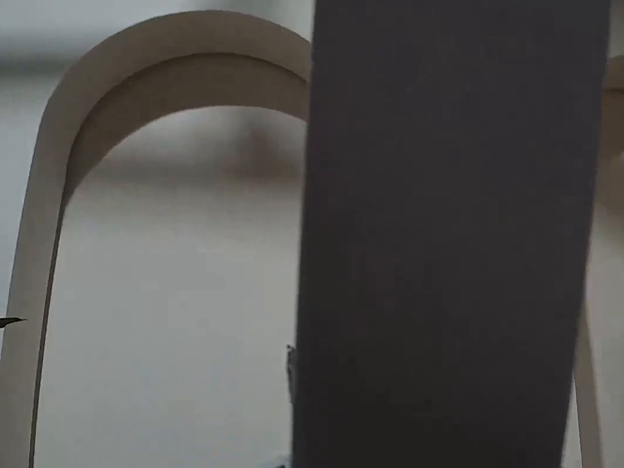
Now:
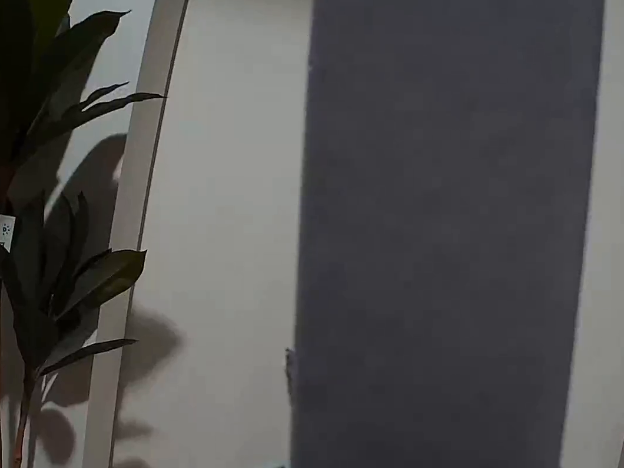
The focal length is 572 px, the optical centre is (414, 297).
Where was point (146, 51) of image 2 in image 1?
[15, 277]
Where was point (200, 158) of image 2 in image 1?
[85, 375]
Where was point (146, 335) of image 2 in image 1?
out of view
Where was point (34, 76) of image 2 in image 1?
out of view
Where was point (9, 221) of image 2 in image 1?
out of view
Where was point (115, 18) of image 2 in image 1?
out of view
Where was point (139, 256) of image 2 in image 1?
out of view
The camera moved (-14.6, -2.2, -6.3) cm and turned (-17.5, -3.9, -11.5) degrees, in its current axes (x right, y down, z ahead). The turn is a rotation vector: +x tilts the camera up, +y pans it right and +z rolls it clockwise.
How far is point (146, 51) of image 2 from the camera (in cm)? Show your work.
Match in image 1: (15, 277)
Lens distortion: too large to triangulate
Estimated depth ~ 122.7 cm
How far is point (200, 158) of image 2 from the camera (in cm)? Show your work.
Match in image 1: (85, 375)
Lens distortion: too large to triangulate
Estimated depth ~ 143.3 cm
